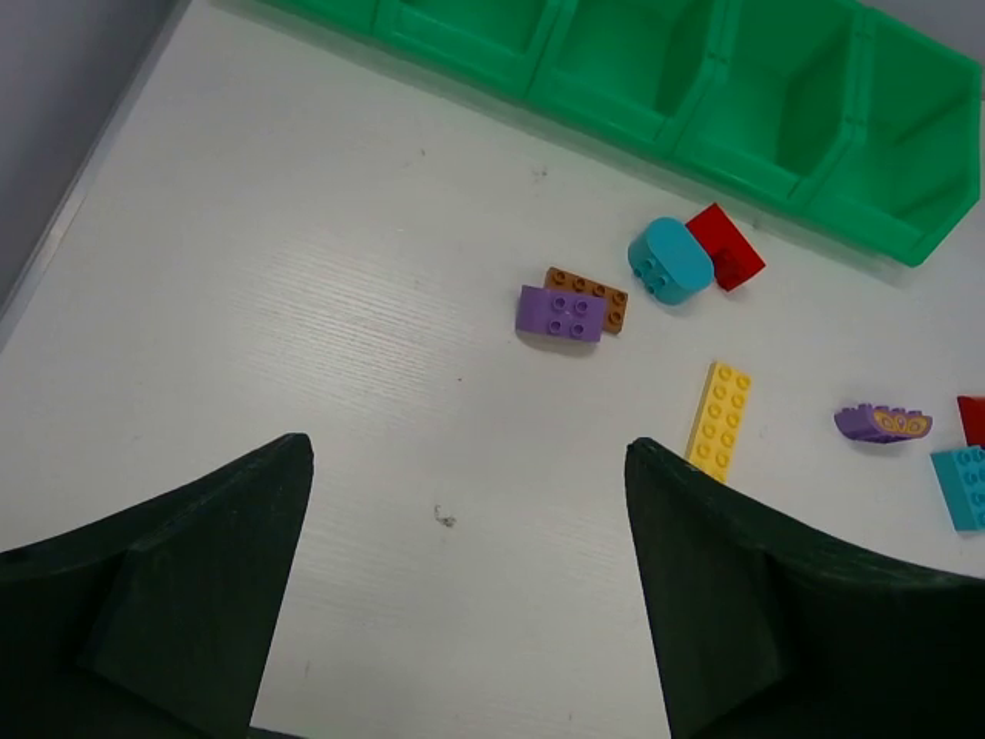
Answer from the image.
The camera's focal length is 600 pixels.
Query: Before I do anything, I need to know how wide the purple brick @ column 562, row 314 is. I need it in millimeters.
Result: 29 mm.
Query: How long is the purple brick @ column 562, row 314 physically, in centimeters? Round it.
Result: 6 cm.
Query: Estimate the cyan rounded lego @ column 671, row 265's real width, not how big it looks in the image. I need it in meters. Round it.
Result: 0.05 m.
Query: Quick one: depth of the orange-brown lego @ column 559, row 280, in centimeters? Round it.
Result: 43 cm.
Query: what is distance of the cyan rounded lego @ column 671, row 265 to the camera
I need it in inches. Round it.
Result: 17 in.
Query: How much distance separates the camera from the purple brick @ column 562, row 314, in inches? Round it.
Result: 16 in.
